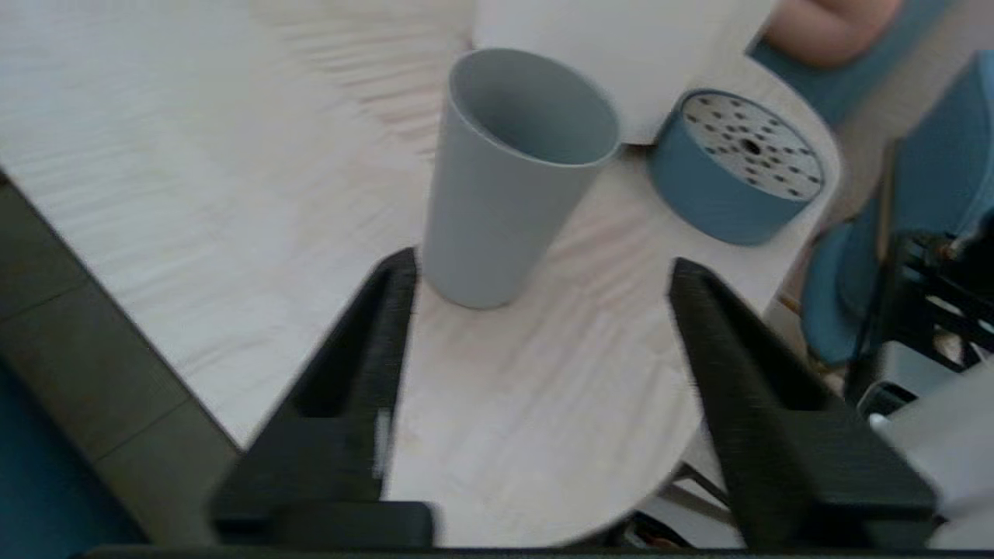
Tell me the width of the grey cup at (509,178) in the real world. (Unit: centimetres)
6.9 centimetres

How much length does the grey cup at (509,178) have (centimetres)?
13.1 centimetres

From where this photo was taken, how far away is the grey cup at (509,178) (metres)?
0.209 metres

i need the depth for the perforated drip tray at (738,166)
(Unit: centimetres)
35.6 centimetres

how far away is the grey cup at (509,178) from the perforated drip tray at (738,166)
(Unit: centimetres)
22.5 centimetres

